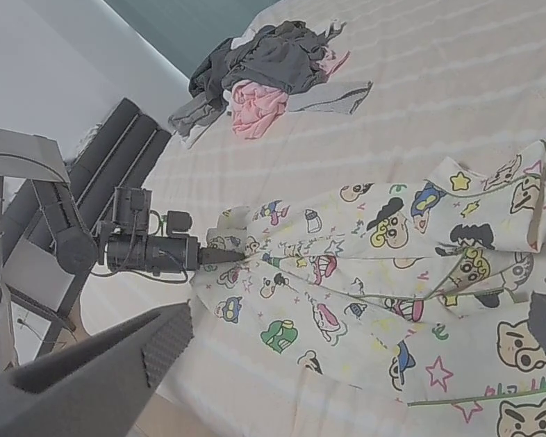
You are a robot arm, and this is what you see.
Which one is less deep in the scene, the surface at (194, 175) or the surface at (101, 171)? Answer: The surface at (194, 175).
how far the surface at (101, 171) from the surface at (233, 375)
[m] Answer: 2.32 m.
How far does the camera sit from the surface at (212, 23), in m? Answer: 2.13 m.
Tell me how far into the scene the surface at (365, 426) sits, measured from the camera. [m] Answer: 0.32 m.
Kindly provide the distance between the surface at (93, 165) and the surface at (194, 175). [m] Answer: 1.81 m.
